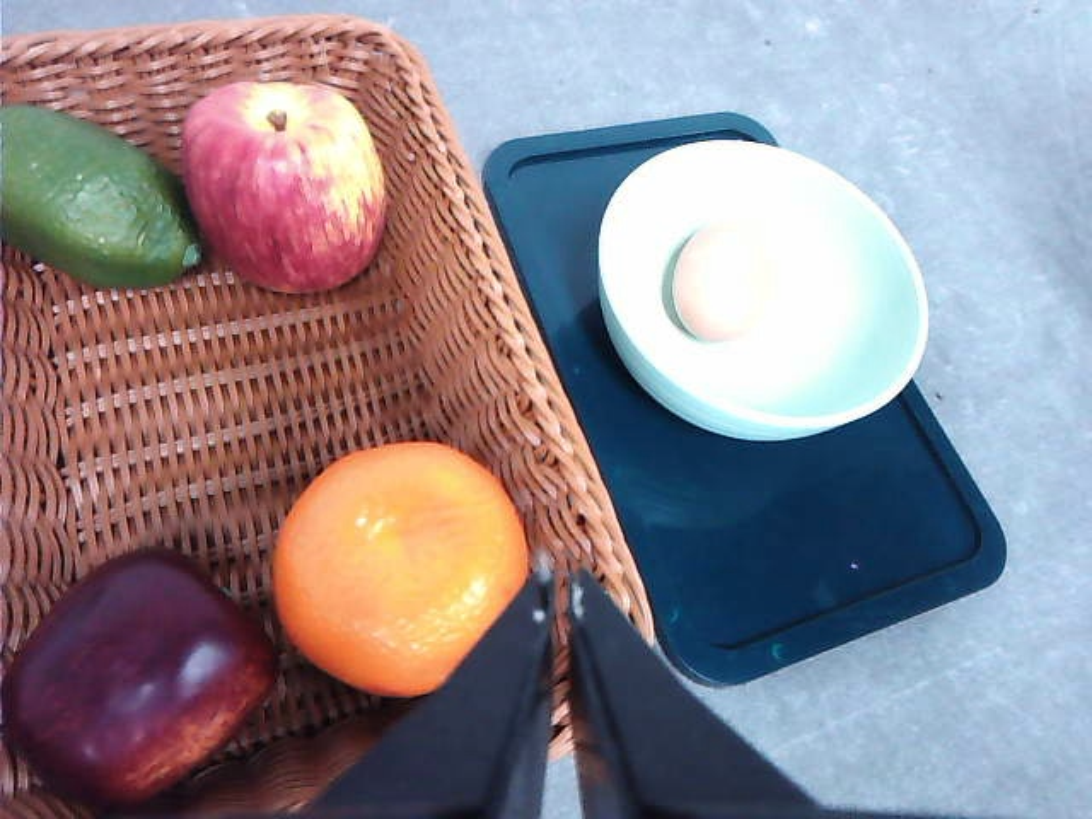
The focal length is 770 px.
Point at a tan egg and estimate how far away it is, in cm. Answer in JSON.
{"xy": [720, 282], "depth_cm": 35.9}
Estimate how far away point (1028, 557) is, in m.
0.350
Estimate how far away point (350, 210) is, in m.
0.283
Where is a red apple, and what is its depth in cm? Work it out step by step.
Location: (285, 186)
Endpoints: (285, 82), (285, 292)
Span in the image = 292 - 82 = 210 px
True span: about 7.7 cm
Depth = focal length * true span / span in the image = 770 * 7.7 / 210 = 28.2 cm
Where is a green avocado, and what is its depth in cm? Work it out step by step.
Location: (91, 203)
Endpoints: (61, 270), (122, 138)
Span in the image = sqrt((122 - 61)^2 + (270 - 138)^2) = 145 px
True span: about 5.2 cm
Depth = focal length * true span / span in the image = 770 * 5.2 / 145 = 27.6 cm
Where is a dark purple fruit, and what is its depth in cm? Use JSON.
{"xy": [135, 673], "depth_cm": 19.8}
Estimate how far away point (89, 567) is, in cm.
26.2
